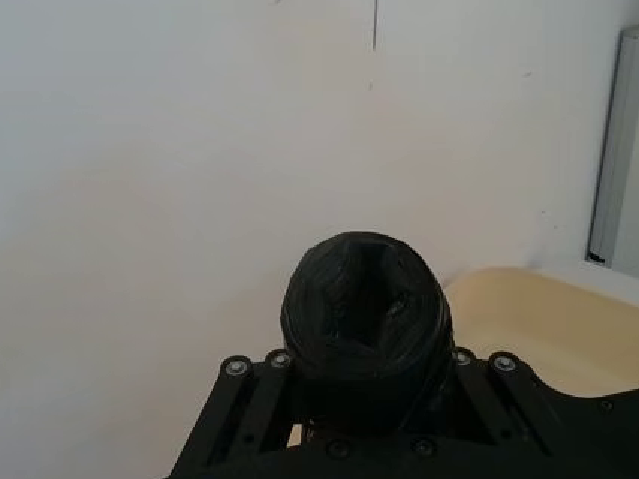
**Question:** In this picture, how far from the camera is the point at (600, 325)? Roughly is fine. Reply in plain English.
**Answer:** Depth: 0.50 m.

**Question:** How far is the point at (497, 312) to the point at (294, 300)? Roughly is fine. Reply in plain English.
**Answer:** Roughly 0.44 m.

**Question:** Give the depth of the point at (165, 195) relative to the camera. Roughly is fine. Reply in plain English.
**Answer:** The camera is 0.29 m from the point at (165, 195).

**Question:** Depth-wise, which is further back, the point at (294, 300) or the point at (624, 129)? Reply in plain English.
**Answer:** Farther: the point at (624, 129)

**Question:** Guess how far the point at (153, 80) is from the lens. Roughly is fine. Reply in plain English.
**Answer:** The depth is 0.26 m.

